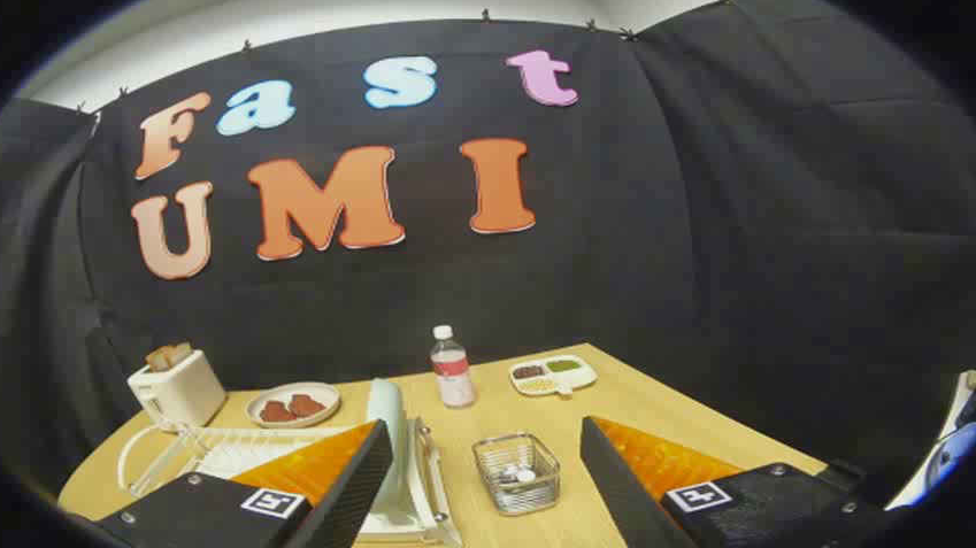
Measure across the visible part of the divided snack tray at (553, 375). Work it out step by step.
Physical size ≈ 17.0 cm
Opposite edges: (510, 375), (597, 375)
Apparent size = 597 - 510 = 87 px
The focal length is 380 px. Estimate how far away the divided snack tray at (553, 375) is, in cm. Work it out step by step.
Depth = focal length · physical size / apparent size = 380 · 17.0 / 87 = 74.3 cm
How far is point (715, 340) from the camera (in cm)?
87.5
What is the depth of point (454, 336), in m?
0.841
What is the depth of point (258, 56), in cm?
65.5
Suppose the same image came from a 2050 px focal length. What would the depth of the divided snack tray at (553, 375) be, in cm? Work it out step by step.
Depth = focal length · physical size / apparent size = 2050 · 17.0 / 87 = 400.6 cm
